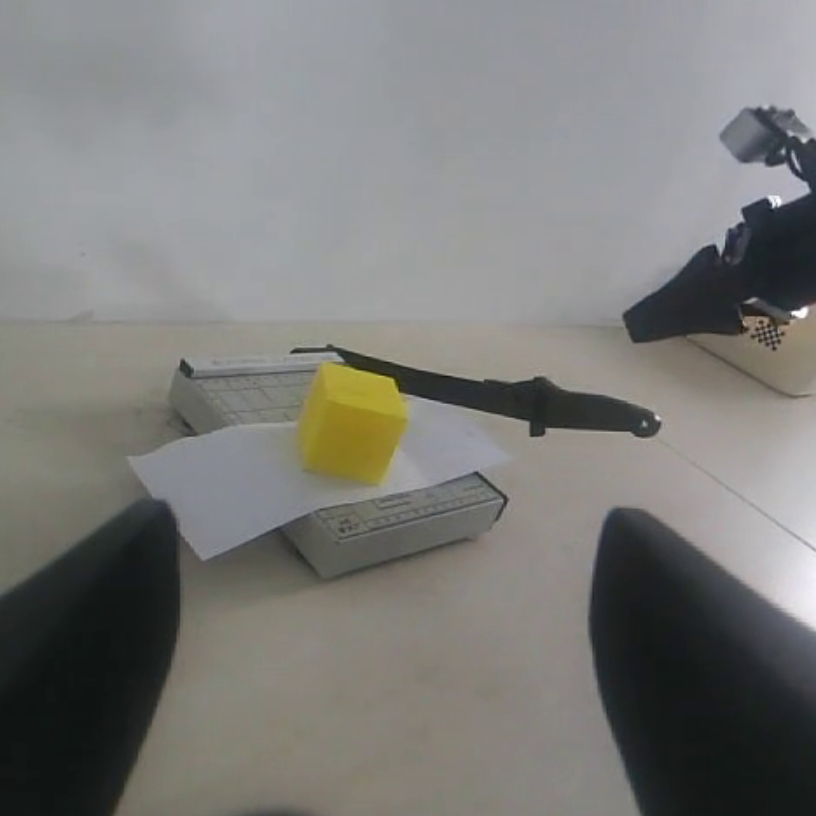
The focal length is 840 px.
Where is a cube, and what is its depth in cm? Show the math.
Location: (355, 411)
Edge pixels: (339, 476), (365, 373)
Span in the image = √((365 − 339)² + (476 − 373)²) = 106 px
Physical span ≈ 8.0 cm
Distance = focal length × physical span / span in the image = 840 × 8.0 / 106 = 63.4 cm
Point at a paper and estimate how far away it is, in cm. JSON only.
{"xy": [235, 484], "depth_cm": 57.5}
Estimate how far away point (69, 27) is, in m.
0.62
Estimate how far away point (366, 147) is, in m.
0.85
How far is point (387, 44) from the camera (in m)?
0.80
